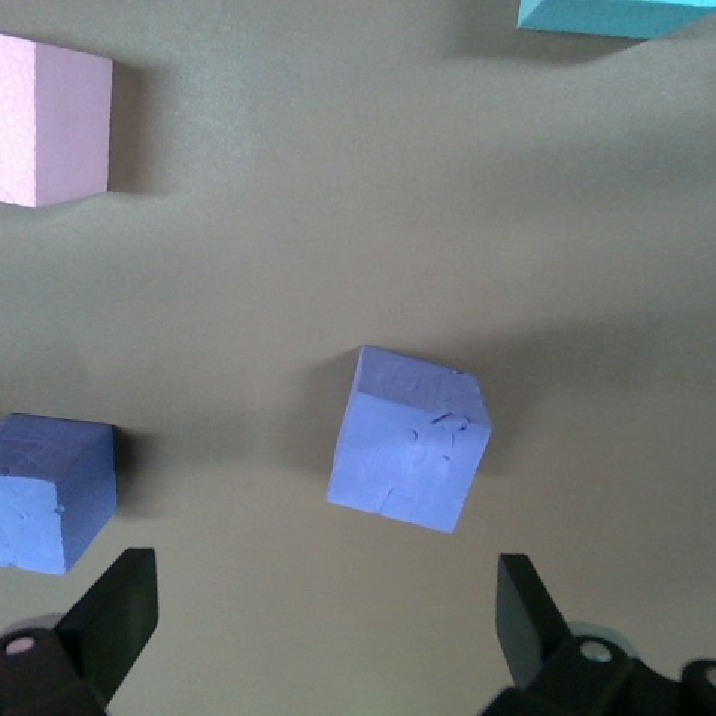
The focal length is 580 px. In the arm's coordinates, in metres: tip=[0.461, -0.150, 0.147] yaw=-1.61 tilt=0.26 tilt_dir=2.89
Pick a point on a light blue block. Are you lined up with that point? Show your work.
Light blue block: at (416, 425)
Spot straight below the gripper: (352, 433)
Gap right in the image ≈ 0.028 m
Gap up in the image ≈ 0.004 m
Image right, in the arm's axes = (cos(yaw), sin(yaw)) = (cos(-1.61), sin(-1.61)) = (-0.039, -0.999)
Image up, in the arm's axes = (-sin(yaw), cos(yaw)) = (0.999, -0.039)
Move = gap right * image right + gap up * image up = 0.028 * (-0.039, -0.999) + 0.004 * (0.999, -0.039) = (0.003, -0.028) m
New position = tip + move = (0.461, -0.150) + (0.003, -0.028) = (0.464, -0.178) m
Length of the move = sqrt(0.003^2 + (-0.028)^2) = 0.028 m
Lined up (within 0.02 m)? 0.028 >= 0.02, so no
